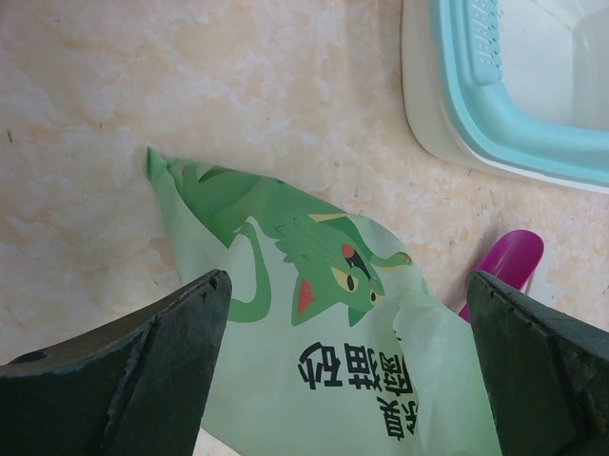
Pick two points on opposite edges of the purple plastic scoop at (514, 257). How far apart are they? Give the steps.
True size ≈ 5.6 cm
Edges: (494, 245), (534, 269)
Apparent size = √((534 - 494)² + (269 - 245)²) = 47 px
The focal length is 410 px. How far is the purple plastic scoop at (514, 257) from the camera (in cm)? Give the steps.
Depth = focal length × true size / apparent size = 410 × 5.6 / 47 = 48.9 cm
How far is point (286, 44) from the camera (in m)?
0.396
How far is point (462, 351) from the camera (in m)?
0.269
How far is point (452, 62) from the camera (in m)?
0.374
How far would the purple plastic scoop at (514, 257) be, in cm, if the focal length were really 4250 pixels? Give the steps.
Depth = focal length × true size / apparent size = 4250 × 5.6 / 47 = 506.4 cm
